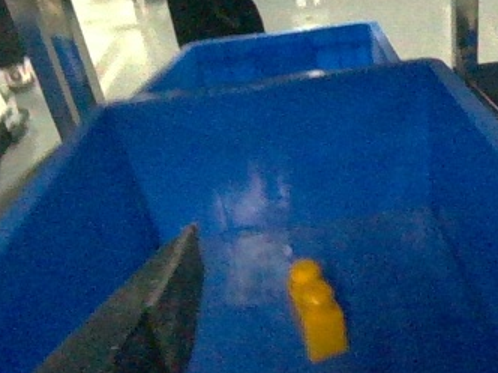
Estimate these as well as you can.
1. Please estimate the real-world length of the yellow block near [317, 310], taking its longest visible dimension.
8.0 centimeters
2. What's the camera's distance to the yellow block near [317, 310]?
46.5 centimeters
